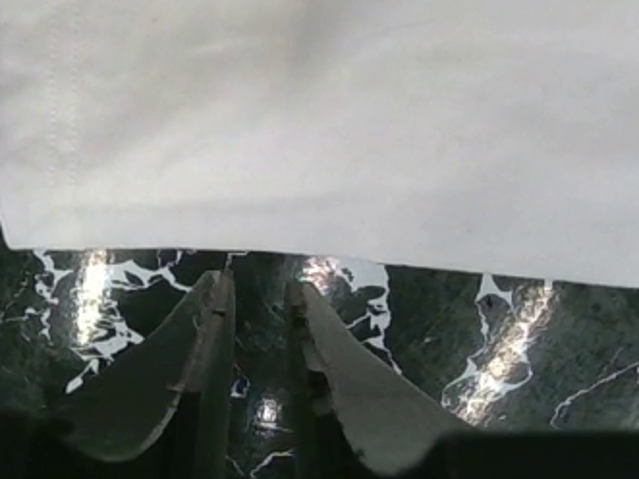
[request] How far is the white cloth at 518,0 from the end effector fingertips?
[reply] 0.094 m.
